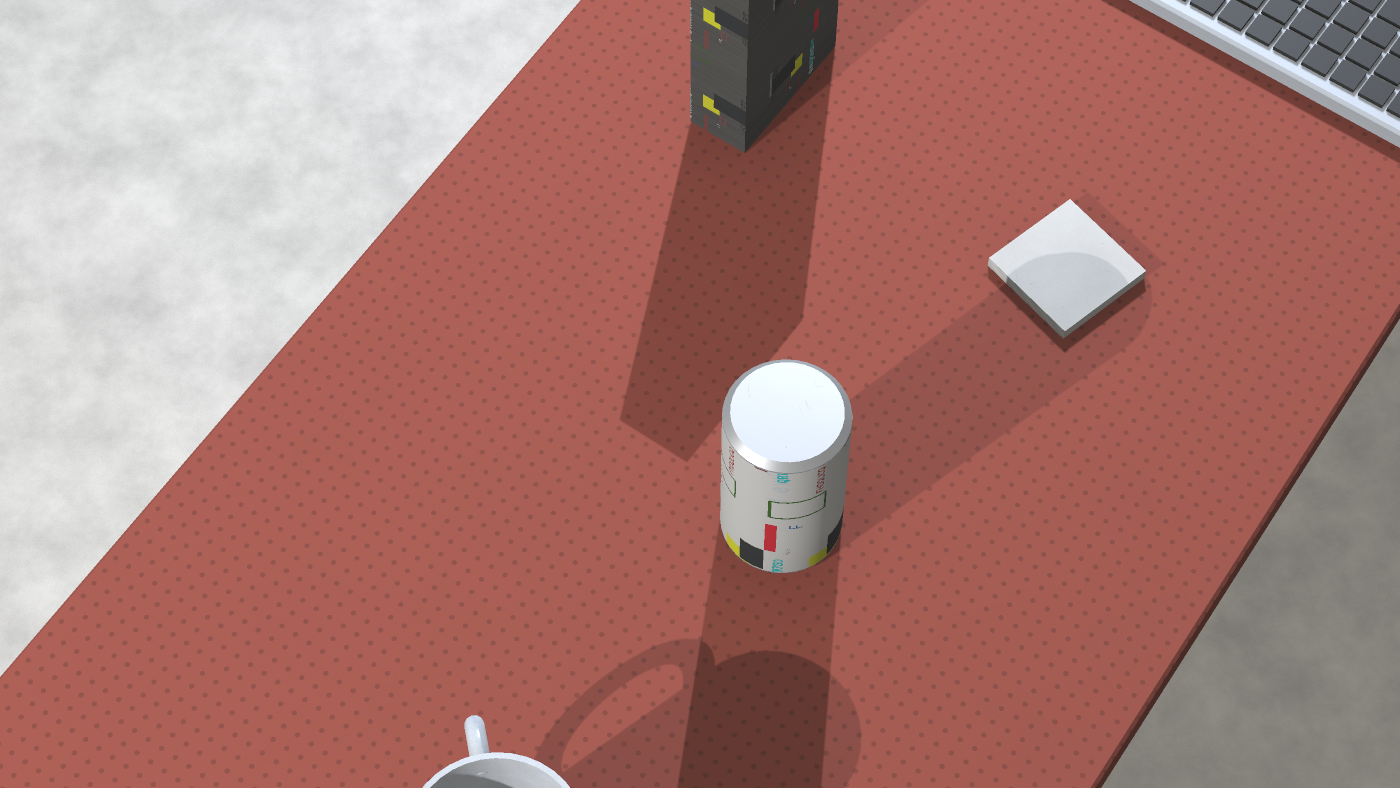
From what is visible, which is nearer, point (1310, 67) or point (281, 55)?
point (1310, 67)

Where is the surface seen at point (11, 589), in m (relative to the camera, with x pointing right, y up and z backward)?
(-0.545, -0.155, -2.262)

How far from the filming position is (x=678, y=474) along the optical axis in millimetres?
1565

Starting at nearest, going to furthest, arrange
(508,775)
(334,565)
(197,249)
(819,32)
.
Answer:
(508,775) → (334,565) → (819,32) → (197,249)

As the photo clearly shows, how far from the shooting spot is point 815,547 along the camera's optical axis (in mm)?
1515

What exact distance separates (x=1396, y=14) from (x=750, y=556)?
20.77 inches

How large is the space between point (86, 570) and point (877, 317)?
89.9 cm

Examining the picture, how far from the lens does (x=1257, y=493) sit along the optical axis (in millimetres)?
1560

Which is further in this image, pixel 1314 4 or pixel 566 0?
pixel 566 0

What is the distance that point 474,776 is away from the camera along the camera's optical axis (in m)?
1.387

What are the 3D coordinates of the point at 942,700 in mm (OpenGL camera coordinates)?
(127, -161, -1499)

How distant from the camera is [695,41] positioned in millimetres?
1609

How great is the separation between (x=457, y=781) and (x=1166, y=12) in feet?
2.168

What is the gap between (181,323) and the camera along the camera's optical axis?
238.4 centimetres

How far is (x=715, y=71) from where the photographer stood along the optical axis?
162.0 centimetres

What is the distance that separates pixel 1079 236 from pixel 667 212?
0.237 m

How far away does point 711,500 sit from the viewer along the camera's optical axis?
1557 millimetres
